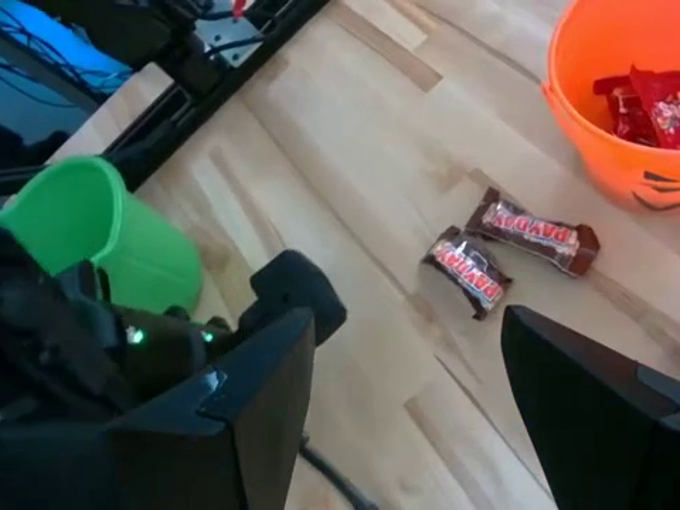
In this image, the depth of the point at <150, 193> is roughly 57.4 centimetres.
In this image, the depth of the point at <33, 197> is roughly 44.0 centimetres.
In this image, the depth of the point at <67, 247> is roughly 46.9 centimetres.
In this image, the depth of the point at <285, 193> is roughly 47.6 centimetres.
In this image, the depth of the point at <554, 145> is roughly 36.3 centimetres.
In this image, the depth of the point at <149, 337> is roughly 23.4 centimetres.
